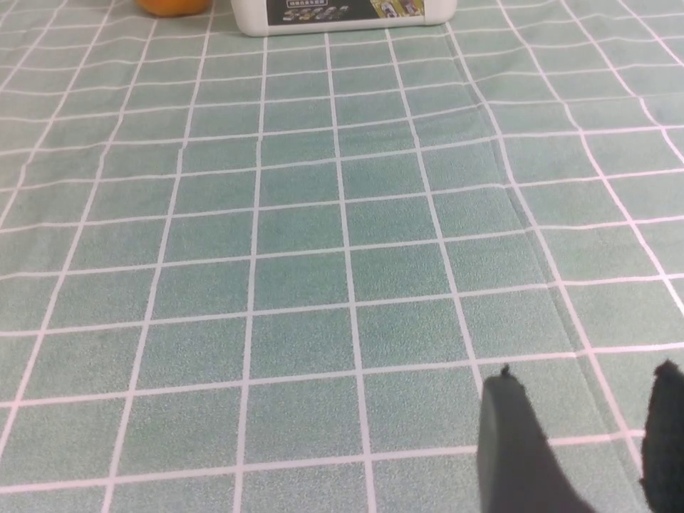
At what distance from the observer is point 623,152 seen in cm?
36.5

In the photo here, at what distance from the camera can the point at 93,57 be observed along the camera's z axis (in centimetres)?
53.9

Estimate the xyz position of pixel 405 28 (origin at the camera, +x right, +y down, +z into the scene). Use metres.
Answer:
(0.049, -0.179, 0.512)

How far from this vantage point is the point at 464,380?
25.7 centimetres

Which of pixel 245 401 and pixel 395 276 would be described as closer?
pixel 245 401

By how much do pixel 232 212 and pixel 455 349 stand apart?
0.501ft

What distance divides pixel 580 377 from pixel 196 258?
19.0 cm

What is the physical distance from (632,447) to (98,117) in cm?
39.3

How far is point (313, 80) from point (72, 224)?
0.197 meters

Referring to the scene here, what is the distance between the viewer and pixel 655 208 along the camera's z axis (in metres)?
0.327

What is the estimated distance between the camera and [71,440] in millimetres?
255

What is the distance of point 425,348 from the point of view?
271 millimetres

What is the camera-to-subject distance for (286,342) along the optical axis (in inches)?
11.07

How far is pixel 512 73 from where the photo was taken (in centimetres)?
44.4

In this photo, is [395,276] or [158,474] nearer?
[158,474]

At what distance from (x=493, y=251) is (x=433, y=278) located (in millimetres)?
34

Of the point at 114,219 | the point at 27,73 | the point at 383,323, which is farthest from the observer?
the point at 27,73

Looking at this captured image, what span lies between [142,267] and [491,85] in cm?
25.6

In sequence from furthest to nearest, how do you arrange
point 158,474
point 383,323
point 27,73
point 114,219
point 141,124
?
point 27,73 → point 141,124 → point 114,219 → point 383,323 → point 158,474

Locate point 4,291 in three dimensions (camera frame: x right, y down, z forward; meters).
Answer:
(-0.171, 0.018, 0.327)

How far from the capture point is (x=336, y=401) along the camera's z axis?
0.256 metres

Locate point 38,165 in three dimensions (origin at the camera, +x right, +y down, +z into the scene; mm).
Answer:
(-196, -59, 418)
